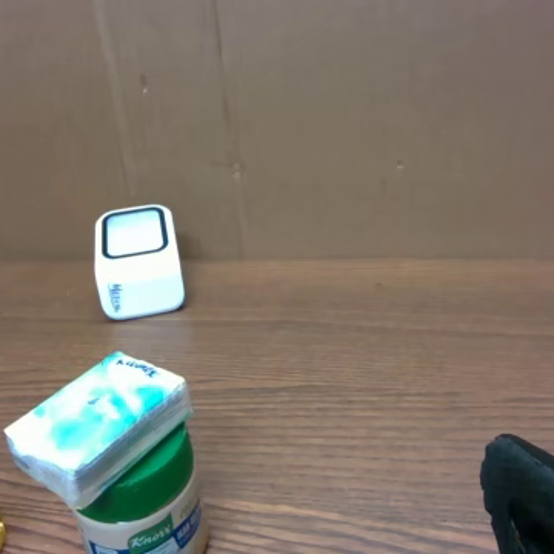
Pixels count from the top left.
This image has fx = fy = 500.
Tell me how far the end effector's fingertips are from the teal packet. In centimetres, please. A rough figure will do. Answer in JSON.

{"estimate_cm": 15}

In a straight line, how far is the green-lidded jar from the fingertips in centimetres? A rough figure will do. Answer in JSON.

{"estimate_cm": 17}

